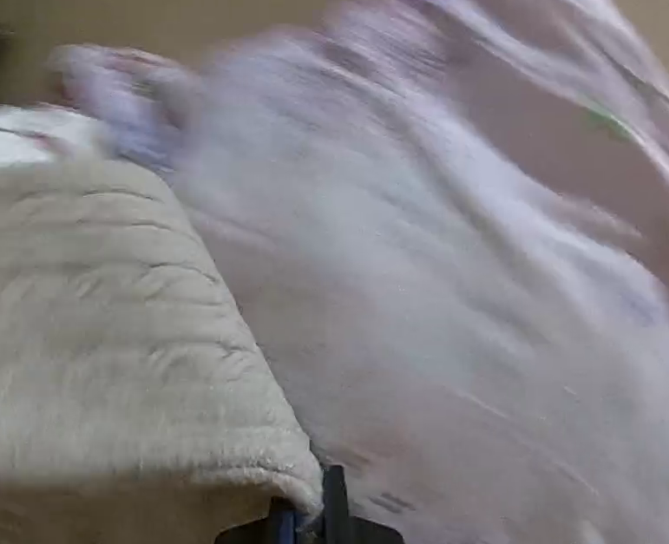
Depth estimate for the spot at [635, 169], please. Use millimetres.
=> 277 millimetres.
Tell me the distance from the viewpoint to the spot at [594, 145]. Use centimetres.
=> 28.4 centimetres.
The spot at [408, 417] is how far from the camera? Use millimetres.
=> 281 millimetres.
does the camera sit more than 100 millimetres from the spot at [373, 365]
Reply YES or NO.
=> YES.
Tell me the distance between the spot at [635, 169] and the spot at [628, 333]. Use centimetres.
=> 9.6 centimetres.
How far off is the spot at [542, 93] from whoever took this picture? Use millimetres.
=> 290 millimetres.
